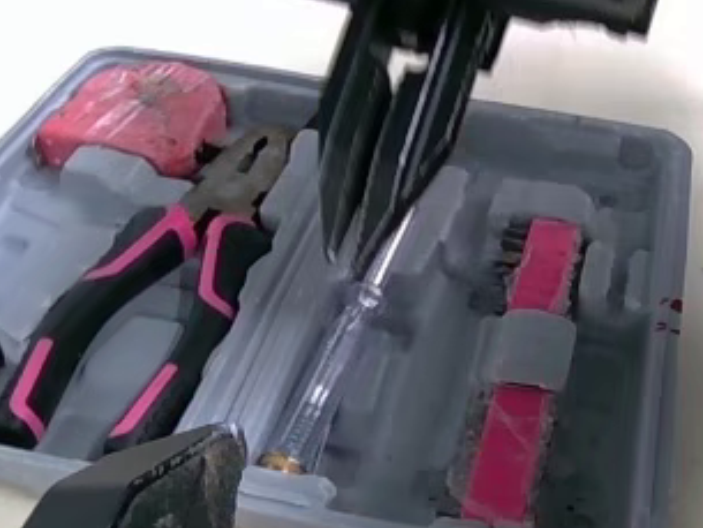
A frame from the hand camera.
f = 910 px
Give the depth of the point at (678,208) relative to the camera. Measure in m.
~0.305 metres
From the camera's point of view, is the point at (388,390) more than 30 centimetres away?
No
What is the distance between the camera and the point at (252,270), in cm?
~28.1 centimetres
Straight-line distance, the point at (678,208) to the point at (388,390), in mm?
~127 millimetres
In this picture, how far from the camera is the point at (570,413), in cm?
~24.4 centimetres
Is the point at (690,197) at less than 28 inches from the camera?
Yes
